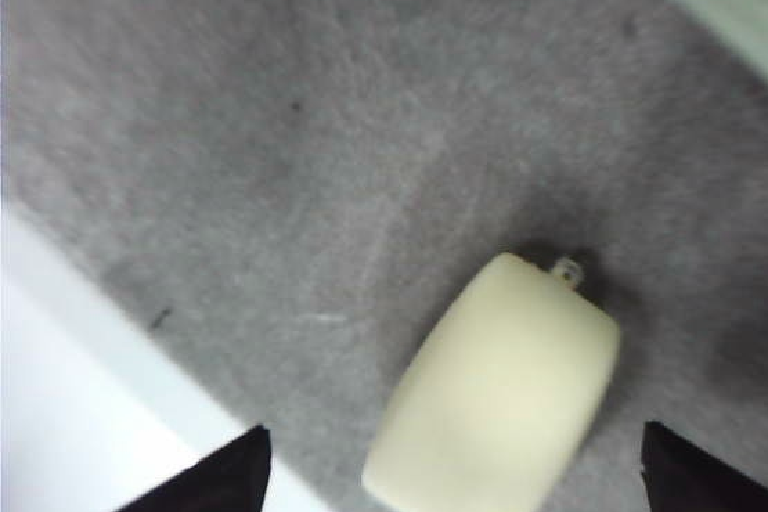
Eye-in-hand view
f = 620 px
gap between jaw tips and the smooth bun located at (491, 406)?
12 millimetres
